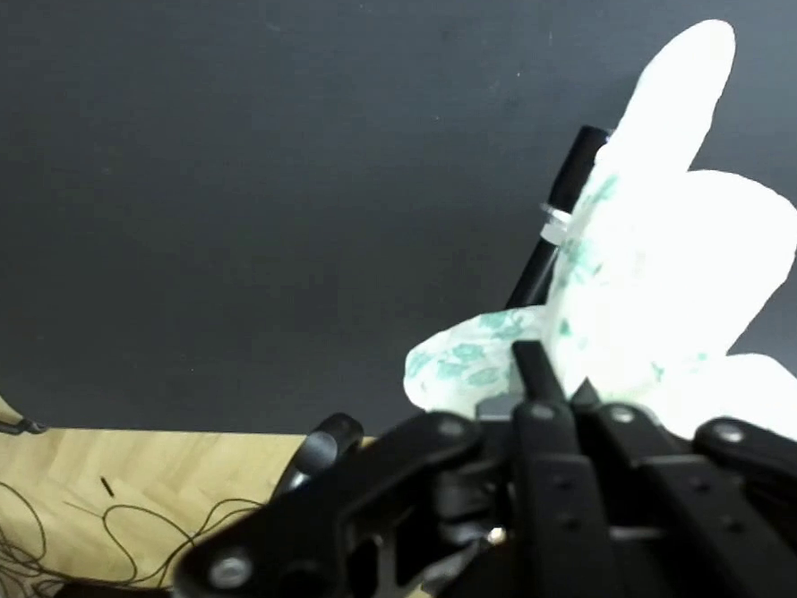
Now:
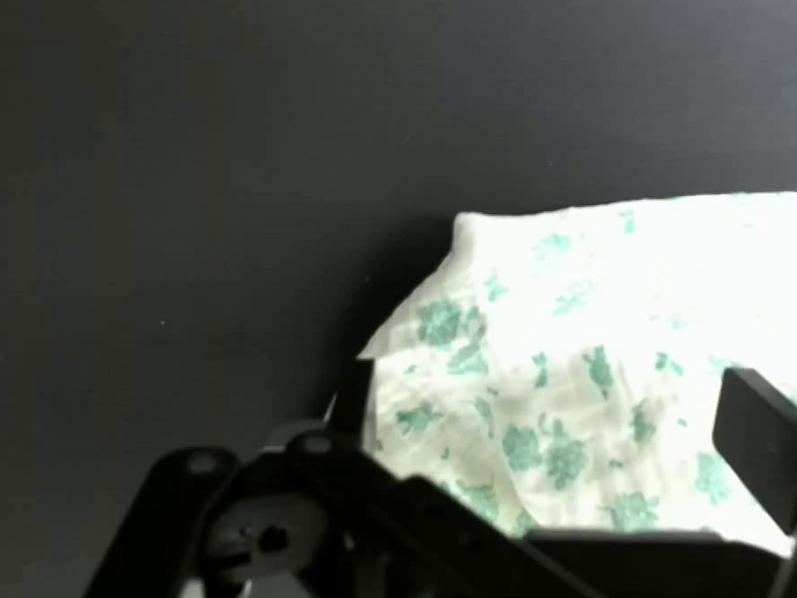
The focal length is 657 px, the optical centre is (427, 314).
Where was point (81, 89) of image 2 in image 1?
out of view
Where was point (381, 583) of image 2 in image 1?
on the gripper
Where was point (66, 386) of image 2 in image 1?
[326, 62]
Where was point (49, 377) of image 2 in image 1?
[318, 60]
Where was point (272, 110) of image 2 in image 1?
out of view
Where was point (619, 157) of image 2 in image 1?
out of view
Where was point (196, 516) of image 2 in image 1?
on the gripper
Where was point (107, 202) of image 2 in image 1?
out of view
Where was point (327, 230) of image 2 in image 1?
out of view
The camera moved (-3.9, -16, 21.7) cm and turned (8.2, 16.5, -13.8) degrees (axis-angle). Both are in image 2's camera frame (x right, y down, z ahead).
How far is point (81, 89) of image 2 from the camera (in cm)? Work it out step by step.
Same point in image 1: out of view, so can't triangulate
Depth by eye ~ 18.9 cm
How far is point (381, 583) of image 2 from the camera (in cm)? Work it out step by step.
Same point in image 1: it moves with the camera, so can't triangulate
Depth by eye ~ 9.7 cm
